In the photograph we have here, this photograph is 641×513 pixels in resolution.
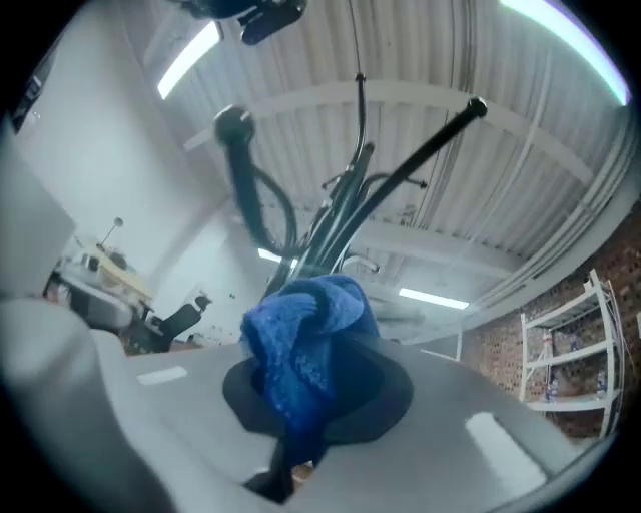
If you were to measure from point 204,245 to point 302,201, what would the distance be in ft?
7.441

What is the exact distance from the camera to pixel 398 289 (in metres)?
3.316

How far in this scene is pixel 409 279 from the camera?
2.903m

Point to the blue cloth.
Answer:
[305, 341]

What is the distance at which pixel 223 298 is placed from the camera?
345.7 centimetres

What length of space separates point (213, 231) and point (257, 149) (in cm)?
201.2

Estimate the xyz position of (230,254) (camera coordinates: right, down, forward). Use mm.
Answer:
(-2322, 36, 3439)

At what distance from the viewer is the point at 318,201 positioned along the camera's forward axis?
2.273 m

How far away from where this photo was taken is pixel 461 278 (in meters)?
2.135

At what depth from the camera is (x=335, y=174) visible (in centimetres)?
178.1

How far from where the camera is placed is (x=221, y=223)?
9.661 feet

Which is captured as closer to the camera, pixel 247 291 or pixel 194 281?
pixel 194 281

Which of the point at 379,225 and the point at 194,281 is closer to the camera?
the point at 379,225

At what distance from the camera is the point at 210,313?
3.081 metres

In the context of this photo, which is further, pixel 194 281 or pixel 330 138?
pixel 194 281

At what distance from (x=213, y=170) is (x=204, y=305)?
2482 mm

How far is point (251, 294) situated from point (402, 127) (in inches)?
195.50

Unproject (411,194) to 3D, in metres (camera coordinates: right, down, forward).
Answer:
(1.034, -0.696, 1.583)
